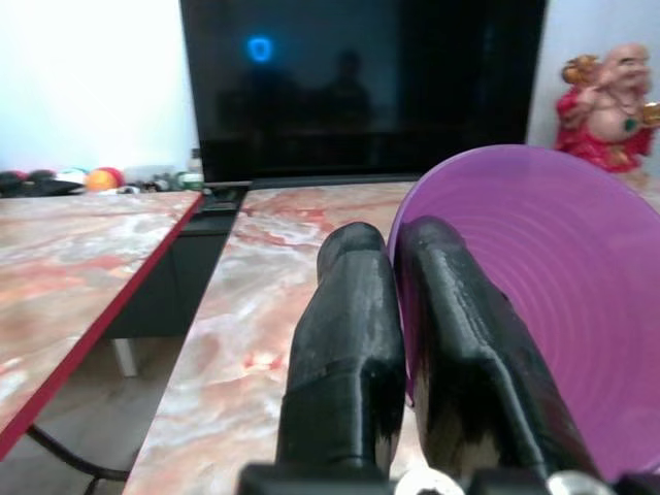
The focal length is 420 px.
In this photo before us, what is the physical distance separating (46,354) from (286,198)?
520 millimetres

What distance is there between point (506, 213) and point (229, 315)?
0.35m

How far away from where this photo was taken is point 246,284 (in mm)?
488

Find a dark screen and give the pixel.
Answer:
[361,72]

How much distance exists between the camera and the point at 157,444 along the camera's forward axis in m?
0.28

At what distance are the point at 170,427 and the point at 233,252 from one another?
1.033 ft

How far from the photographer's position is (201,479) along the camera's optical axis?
25.2cm

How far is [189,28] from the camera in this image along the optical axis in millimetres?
1128

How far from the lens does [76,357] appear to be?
39.1 cm

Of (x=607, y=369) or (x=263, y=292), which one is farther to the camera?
(x=263, y=292)

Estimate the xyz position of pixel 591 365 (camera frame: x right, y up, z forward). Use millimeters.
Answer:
(72, -34, 115)

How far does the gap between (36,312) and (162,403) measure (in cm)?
23.7

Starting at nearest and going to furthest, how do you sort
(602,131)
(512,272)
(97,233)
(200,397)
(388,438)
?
(388,438) < (512,272) < (200,397) < (97,233) < (602,131)

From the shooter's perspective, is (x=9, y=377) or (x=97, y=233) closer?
(x=9, y=377)

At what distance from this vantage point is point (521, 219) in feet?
0.41

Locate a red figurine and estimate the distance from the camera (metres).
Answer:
(606,93), 1.227 metres

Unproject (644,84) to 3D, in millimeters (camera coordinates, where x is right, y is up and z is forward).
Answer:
(899, 458, 1191)

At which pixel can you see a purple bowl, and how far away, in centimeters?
[537,269], 12.7 centimeters

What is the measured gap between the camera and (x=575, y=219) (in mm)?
118

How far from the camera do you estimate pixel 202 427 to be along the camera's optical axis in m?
0.29
